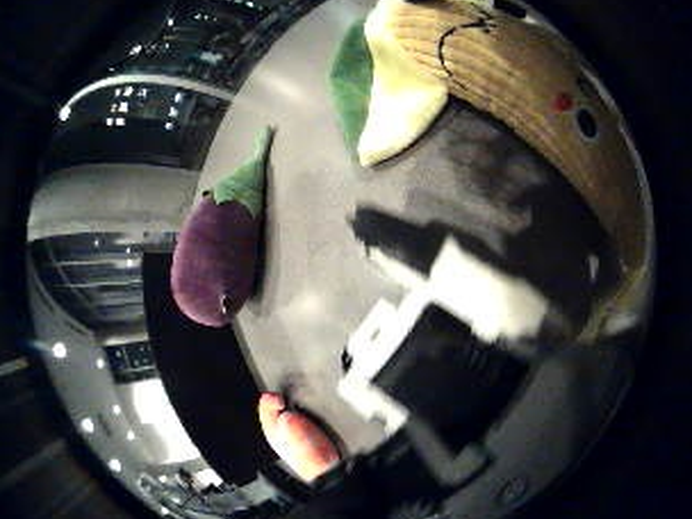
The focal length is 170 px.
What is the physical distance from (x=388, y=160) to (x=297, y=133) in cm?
10.3

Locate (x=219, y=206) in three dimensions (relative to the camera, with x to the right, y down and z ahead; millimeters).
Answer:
(-104, -44, 117)

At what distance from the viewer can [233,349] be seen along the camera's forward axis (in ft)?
0.740

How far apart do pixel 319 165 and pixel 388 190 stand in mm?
61

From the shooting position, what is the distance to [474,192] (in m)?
0.066

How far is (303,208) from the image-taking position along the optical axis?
0.130 meters

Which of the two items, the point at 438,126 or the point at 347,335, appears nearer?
the point at 438,126

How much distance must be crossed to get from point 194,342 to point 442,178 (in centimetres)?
33.7

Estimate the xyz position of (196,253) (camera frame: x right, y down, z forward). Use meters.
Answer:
(-0.116, -0.004, 0.106)

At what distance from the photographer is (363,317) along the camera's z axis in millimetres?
104

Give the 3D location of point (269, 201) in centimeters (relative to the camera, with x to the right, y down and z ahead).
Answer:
(-7.6, -5.8, 15.7)

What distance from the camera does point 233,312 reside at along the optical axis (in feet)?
0.467

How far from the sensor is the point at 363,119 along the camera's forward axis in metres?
0.068

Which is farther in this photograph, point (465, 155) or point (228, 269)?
point (228, 269)

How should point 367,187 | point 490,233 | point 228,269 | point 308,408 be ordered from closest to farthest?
point 490,233, point 367,187, point 228,269, point 308,408

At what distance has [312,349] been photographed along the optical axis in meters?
0.132

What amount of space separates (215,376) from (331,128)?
33.4cm

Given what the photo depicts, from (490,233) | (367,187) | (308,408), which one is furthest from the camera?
(308,408)

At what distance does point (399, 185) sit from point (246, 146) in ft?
0.780

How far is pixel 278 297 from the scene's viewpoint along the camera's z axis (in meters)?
0.155

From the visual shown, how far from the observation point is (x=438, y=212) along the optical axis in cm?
7.6

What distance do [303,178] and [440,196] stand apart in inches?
4.05
